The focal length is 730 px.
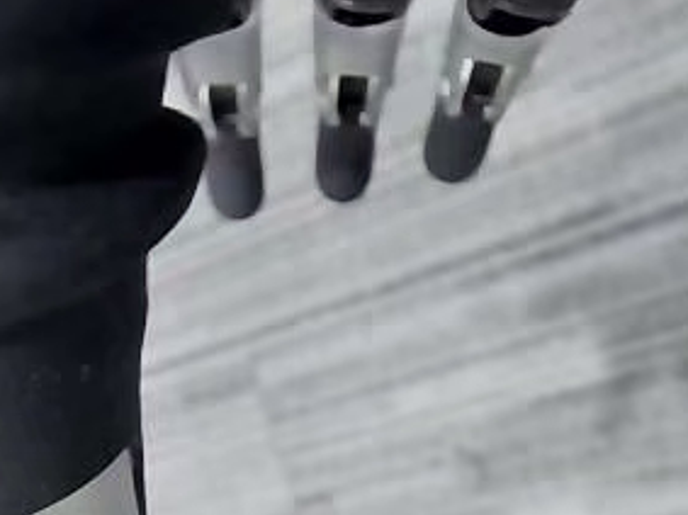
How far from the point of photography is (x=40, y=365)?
2.38 inches

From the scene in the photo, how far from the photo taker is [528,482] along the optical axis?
54.9cm

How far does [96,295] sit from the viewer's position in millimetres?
62

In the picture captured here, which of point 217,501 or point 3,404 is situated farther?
point 217,501

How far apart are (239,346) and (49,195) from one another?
61.1 cm

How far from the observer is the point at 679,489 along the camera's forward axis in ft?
1.667

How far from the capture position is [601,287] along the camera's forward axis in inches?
21.05

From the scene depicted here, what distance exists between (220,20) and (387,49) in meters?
0.099

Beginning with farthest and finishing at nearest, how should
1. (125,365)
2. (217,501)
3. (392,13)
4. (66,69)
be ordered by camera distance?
(217,501) → (392,13) → (125,365) → (66,69)

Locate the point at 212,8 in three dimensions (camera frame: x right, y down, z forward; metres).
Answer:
(-0.011, -0.020, 0.061)

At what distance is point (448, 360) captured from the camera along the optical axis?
0.577m

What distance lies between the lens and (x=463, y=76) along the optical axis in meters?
0.178

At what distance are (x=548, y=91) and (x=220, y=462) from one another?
16.81 inches

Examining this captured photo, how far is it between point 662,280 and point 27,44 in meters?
0.534

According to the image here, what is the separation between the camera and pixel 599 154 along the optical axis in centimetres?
53.9

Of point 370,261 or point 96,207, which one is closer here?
point 96,207

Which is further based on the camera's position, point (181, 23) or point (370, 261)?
point (370, 261)

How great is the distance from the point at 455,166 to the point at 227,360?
47.9 centimetres

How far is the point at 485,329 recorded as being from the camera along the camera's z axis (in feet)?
1.858

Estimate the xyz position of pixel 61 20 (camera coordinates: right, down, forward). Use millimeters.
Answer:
(-18, -15, 49)

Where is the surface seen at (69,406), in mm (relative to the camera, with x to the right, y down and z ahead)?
(-24, 13, 64)

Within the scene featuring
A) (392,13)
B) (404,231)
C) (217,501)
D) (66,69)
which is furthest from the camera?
(217,501)

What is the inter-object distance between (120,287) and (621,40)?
54.2 centimetres
